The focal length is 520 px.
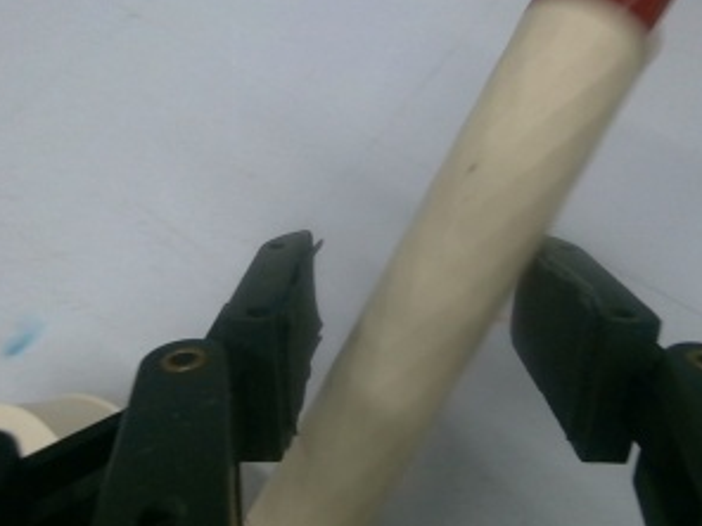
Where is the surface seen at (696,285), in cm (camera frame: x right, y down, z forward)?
(10.6, 0.7, 15.2)

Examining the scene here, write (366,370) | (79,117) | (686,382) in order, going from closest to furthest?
(686,382), (366,370), (79,117)

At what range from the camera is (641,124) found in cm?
17.9

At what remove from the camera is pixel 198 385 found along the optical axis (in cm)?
6.6

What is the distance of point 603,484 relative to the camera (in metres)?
0.13

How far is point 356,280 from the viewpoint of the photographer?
16.0cm

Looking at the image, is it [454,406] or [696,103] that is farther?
[696,103]

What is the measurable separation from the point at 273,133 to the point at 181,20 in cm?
7.4

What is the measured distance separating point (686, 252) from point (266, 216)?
0.14 metres

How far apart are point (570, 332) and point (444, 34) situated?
0.16 metres

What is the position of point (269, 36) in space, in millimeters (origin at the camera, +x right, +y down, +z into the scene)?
(-33, -91, 207)

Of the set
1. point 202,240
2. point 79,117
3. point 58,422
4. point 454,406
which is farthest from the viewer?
point 79,117

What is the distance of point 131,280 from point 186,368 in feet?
0.35

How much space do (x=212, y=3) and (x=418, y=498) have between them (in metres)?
0.20

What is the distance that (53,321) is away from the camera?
159mm

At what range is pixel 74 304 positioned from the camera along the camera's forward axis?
0.16 m

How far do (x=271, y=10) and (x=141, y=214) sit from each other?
0.10 m

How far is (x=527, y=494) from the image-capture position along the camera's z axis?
0.435ft

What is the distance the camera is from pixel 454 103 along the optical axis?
188 mm

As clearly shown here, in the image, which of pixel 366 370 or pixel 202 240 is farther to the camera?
pixel 202 240

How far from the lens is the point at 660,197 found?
0.545ft

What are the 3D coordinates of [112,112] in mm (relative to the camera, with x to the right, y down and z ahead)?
(-88, -56, 194)

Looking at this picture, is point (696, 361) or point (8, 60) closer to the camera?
point (696, 361)
